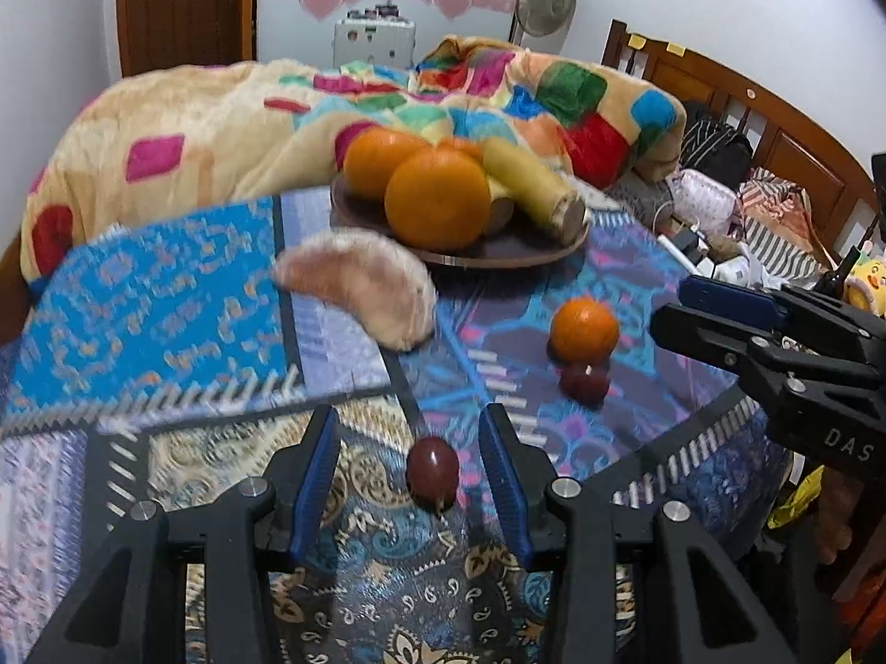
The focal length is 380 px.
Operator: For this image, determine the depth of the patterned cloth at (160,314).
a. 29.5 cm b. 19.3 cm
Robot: b
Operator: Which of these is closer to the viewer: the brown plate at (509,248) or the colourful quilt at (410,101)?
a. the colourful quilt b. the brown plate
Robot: b
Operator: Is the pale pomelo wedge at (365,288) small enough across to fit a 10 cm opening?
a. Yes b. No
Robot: a
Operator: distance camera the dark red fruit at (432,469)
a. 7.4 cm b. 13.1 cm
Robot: b
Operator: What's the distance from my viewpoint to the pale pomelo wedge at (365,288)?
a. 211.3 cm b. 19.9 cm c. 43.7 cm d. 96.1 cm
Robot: b
